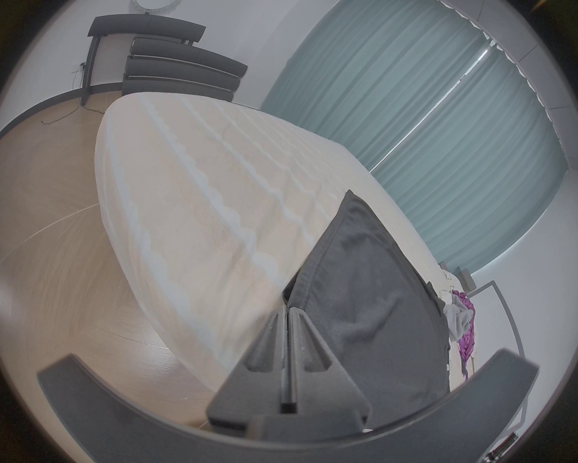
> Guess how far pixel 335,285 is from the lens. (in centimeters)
16.5 centimeters
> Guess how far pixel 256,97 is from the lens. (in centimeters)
158.1 centimeters
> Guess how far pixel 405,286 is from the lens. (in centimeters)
27.9 centimeters
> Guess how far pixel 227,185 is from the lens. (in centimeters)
16.2 centimeters
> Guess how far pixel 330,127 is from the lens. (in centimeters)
147.6 centimeters
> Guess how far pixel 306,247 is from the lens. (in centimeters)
18.0 centimeters
